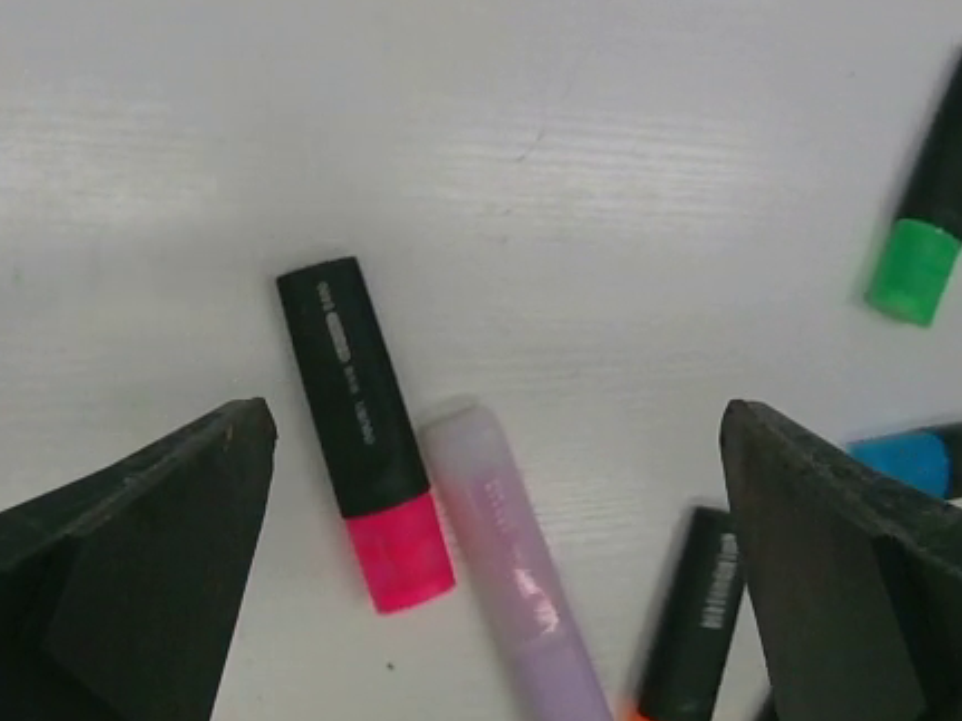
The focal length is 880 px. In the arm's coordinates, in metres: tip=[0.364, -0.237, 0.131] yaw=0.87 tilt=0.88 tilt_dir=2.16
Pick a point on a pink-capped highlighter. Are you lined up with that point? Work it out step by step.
Pink-capped highlighter: at (342, 360)
Going straight down, the gripper lands at: (390, 358)
Gap right in the image ≈ -0.015 m
Gap up in the image ≈ 0.001 m
Image right, in the arm's axes = (cos(yaw), sin(yaw)) = (cos(0.87), sin(0.87)) = (0.645, 0.764)
Image up, in the arm's axes = (-sin(yaw), cos(yaw)) = (-0.764, 0.645)
Move = gap right × image right + gap up × image up = -0.015 × (0.645, 0.764) + 0.001 × (-0.764, 0.645) = (-0.010, -0.011) m
Target = tip + move = (0.364, -0.237) + (-0.010, -0.011) = (0.354, -0.248) m
Distance to move = √((-0.010)² + (-0.011)²) = 0.015 m
Lined up (within 0.02 m)? 0.015 < 0.02, so yes
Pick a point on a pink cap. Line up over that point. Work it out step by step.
Pink cap: at (398, 543)
Going straight down, the gripper lands at: (390, 358)
Gap right in the image ≈ 0.000 m
Gap up in the image ≈ -0.055 m
Image right, in the arm's axes = (cos(yaw), sin(yaw)) = (cos(0.87), sin(0.87)) = (0.645, 0.764)
Image up, in the arm's axes = (-sin(yaw), cos(yaw)) = (-0.764, 0.645)
Move = gap right × image right + gap up × image up = 0.000 × (0.645, 0.764) + (-0.055) × (-0.764, 0.645) = (0.042, -0.035) m
Target = tip + move = (0.364, -0.237) + (0.042, -0.035) = (0.406, -0.272) m
Distance to move = √(0.042² + (-0.035)²) = 0.055 m
Lined up before moving (within 0.02 m)? 0.055 ≥ 0.02, so no
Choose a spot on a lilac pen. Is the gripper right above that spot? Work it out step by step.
Lilac pen: at (476, 478)
Going straight down, the gripper lands at: (390, 358)
Gap right in the image ≈ 0.025 m
Gap up in the image ≈ -0.038 m
Image right, in the arm's axes = (cos(yaw), sin(yaw)) = (cos(0.87), sin(0.87)) = (0.645, 0.764)
Image up, in the arm's axes = (-sin(yaw), cos(yaw)) = (-0.764, 0.645)
Move = gap right × image right + gap up × image up = 0.025 × (0.645, 0.764) + (-0.038) × (-0.764, 0.645) = (0.045, -0.005) m
Target = tip + move = (0.364, -0.237) + (0.045, -0.005) = (0.409, -0.242) m
Distance to move = √(0.045² + (-0.005)²) = 0.045 m
Lined up (within 0.02 m)? 0.045 ≥ 0.02, so no
